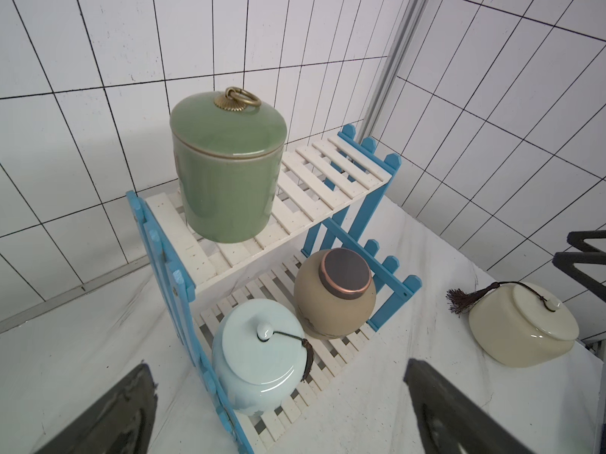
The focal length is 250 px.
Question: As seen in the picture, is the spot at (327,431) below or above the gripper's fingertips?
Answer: below

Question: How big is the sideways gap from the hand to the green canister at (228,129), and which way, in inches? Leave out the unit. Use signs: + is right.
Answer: -1.1

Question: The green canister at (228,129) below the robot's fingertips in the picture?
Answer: no

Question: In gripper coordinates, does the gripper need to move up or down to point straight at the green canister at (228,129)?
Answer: up

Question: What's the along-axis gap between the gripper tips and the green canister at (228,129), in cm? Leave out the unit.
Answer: 10.4

